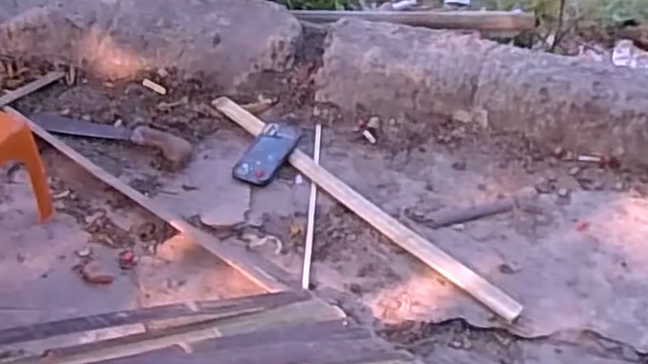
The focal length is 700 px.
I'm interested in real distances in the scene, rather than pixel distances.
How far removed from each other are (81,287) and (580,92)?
1.025 m

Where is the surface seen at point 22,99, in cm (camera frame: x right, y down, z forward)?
(-71.6, -19.6, 158.1)

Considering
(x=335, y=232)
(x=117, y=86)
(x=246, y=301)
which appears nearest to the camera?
(x=246, y=301)

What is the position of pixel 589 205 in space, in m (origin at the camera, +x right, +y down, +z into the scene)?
(0.473, 0.043, 1.328)

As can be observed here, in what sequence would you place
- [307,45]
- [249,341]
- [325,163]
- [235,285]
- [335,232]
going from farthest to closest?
[307,45] > [325,163] > [335,232] > [235,285] > [249,341]

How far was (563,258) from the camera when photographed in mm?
1213

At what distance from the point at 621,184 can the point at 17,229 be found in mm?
1120

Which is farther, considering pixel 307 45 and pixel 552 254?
pixel 307 45

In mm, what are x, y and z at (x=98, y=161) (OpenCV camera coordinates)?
(-468, -42, 1397)

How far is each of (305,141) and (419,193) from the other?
0.262 metres

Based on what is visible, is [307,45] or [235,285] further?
[307,45]

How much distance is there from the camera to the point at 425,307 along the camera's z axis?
3.761ft

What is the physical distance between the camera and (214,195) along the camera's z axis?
1.320 metres

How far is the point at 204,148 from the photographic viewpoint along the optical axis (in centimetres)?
142.8

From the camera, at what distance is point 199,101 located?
1.550 meters

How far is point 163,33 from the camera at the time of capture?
64.66 inches

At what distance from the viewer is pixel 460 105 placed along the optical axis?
1487mm

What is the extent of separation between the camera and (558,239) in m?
1.247

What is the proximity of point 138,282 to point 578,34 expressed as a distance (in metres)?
1.973

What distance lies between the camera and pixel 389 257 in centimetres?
123.3

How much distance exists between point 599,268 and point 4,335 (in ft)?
3.018

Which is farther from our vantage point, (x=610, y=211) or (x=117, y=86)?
(x=117, y=86)

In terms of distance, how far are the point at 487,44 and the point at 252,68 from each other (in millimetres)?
515
